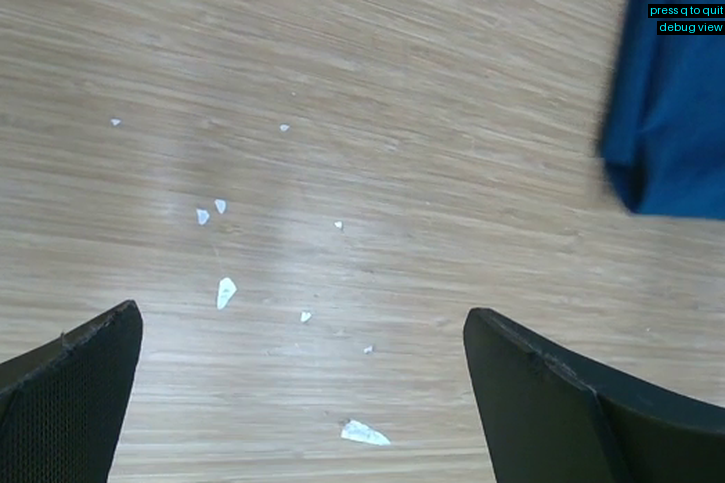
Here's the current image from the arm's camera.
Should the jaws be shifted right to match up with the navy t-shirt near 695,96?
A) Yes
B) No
A

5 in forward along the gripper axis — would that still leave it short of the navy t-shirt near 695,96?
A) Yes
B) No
A

